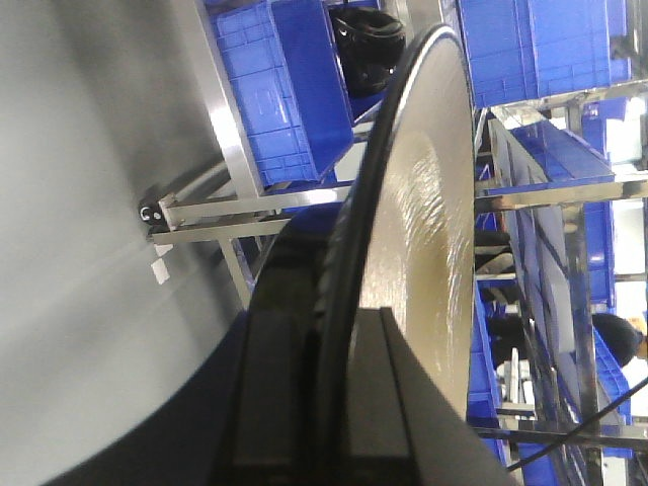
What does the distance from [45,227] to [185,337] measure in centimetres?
53.8

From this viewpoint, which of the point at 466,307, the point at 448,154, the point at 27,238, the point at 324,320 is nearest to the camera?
the point at 324,320

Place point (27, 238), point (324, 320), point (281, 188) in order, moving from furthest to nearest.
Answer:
point (281, 188) > point (27, 238) > point (324, 320)

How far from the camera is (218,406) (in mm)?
79

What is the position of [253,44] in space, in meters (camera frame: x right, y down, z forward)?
(-0.121, -0.367, 1.038)

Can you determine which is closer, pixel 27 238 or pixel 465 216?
pixel 465 216

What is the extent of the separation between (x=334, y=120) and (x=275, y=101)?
257 mm

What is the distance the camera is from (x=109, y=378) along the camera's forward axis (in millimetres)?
1218

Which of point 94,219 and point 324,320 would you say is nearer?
point 324,320

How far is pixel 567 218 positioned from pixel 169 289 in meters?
1.031

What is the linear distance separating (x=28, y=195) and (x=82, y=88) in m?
0.316

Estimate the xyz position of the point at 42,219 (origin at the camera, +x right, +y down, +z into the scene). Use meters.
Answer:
(-0.588, -0.005, 1.097)

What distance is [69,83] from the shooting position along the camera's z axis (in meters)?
1.199

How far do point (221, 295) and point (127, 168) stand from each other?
1.741ft

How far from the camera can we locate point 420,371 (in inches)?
3.58

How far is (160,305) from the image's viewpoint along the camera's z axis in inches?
54.79

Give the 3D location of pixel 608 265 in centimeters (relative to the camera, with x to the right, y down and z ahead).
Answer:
(81.6, 12.3, 139.2)

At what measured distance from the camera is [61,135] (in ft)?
3.814

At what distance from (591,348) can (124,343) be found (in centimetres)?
111.7

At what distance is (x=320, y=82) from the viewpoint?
49.81 inches

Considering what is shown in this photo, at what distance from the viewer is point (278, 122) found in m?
1.105

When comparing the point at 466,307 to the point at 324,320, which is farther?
the point at 466,307

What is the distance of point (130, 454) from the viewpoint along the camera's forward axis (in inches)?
2.65
